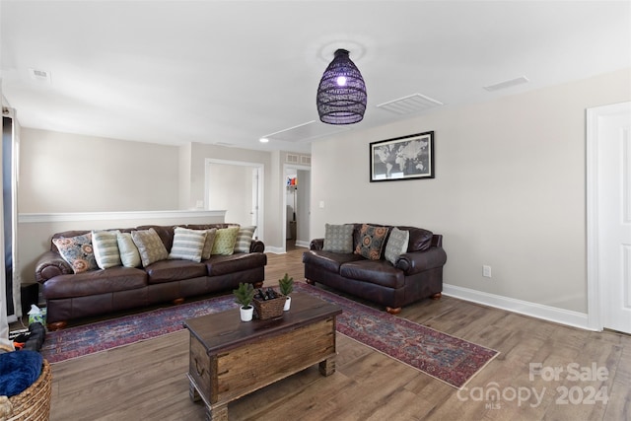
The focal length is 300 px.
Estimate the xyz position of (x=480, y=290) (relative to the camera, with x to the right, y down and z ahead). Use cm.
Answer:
(192, 93, 350)

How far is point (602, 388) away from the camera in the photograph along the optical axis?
6.27ft

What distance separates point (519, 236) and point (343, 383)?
98.5 inches

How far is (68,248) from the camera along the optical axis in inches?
123

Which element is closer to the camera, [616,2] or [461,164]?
[616,2]

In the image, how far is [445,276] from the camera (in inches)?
151

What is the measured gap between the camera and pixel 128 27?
200cm

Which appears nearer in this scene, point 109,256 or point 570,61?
point 570,61

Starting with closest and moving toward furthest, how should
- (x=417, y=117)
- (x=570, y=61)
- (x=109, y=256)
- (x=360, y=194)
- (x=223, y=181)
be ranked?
1. (x=570, y=61)
2. (x=109, y=256)
3. (x=417, y=117)
4. (x=360, y=194)
5. (x=223, y=181)

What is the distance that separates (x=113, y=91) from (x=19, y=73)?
0.71 metres

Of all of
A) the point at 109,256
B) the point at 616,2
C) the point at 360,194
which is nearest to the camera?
the point at 616,2

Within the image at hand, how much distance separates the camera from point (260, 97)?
3342 millimetres

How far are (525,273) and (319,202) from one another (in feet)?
11.0

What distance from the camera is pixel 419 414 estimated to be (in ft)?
5.50

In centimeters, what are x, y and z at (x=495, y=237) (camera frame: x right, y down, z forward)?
(202, 30, 339)

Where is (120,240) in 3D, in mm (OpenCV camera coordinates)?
(-2177, 331, 3373)

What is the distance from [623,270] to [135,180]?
6943mm

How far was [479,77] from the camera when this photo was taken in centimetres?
278

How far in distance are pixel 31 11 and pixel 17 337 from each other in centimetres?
237

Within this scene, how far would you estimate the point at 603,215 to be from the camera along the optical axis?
9.00 ft

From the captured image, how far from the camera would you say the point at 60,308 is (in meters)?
2.75

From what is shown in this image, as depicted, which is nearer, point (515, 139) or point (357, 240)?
point (515, 139)

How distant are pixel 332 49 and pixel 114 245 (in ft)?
9.93
